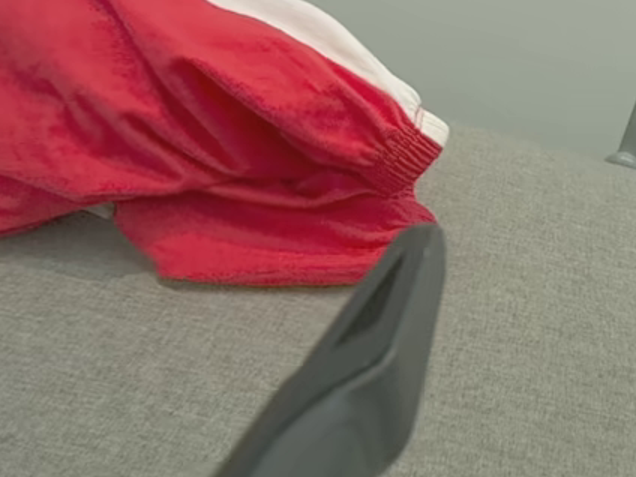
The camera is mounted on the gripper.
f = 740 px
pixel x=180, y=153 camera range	0.295 m
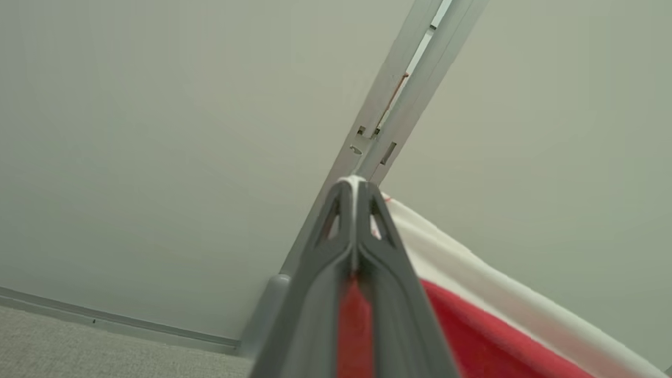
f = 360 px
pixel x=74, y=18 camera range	0.379 m
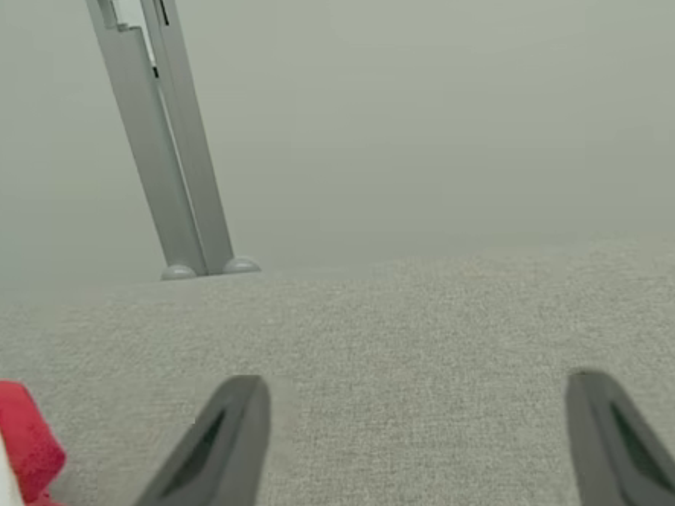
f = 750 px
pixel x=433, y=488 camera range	0.251 m
